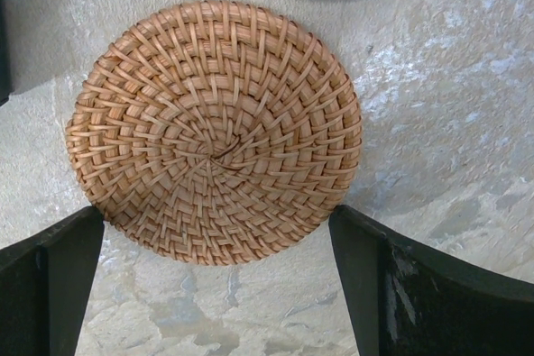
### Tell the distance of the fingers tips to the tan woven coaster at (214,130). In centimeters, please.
3.6

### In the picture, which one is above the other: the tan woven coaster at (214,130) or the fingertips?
the tan woven coaster at (214,130)

